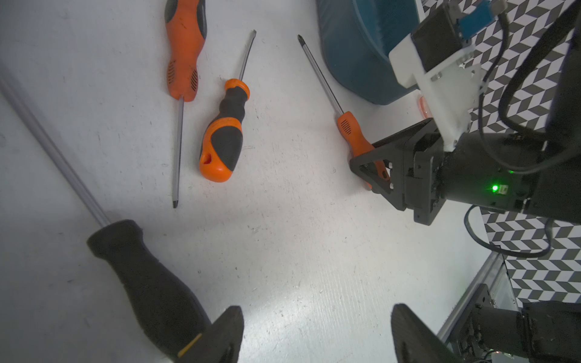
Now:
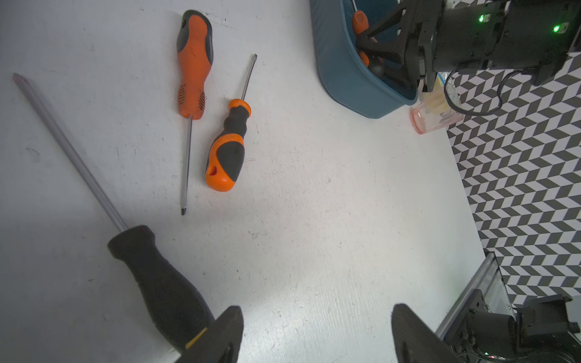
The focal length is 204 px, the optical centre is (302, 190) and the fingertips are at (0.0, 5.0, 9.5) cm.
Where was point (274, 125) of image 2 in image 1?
[274, 110]
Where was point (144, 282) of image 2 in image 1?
[130, 283]
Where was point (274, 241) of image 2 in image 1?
[276, 236]
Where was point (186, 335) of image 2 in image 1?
[179, 342]
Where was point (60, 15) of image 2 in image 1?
out of view
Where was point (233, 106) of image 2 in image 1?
[230, 87]
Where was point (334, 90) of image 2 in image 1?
[340, 73]
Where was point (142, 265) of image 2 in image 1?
[128, 265]
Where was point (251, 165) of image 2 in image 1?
[250, 153]
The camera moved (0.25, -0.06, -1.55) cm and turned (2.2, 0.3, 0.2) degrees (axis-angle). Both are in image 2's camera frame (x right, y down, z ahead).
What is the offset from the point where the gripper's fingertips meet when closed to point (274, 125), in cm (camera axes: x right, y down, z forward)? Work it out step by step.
Match in image 1: (274, 110)
Lens distortion: small
Corrected for the turn = (274, 110) rotated by (-2.2, -0.3, -0.2) degrees = (273, 119)
Shift in y = 119 - 125 = -6 px, too small to triangulate
Estimated depth: about 21.9 cm
Right of the camera: about -3.1 cm
Down from the camera: about -6.5 cm
Offset = (right, down, depth) - fingertips = (-3.1, -6.5, 21.9) - (0.0, 5.0, 9.5) = (-3.1, -11.5, 12.4) cm
Between the fingers? no
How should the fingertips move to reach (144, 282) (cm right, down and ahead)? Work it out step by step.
Match in image 1: (130, 283)
Lens distortion: small
Corrected for the turn = (130, 283) rotated by (-2.2, -0.3, -0.2) degrees = (125, 294)
Shift in x = 125 - 144 = -19 px
Pixels from centre = 125 - 302 = -177 px
Depth = (focal length * move right - pixels from centre * move ahead) / shift = (204 * 0.25 - (-177) * (-1.55)) / (-19) = (51 - 274.35) / (-19) = -223.35 / (-19) = 11.8 cm
Right of the camera: about -9.3 cm
Down from the camera: about 5.0 cm
Offset = (right, down, depth) - fingertips = (-9.3, 5.0, 11.8) - (0.0, 5.0, 9.5) = (-9.3, 0.0, 2.3) cm
Between the fingers? no
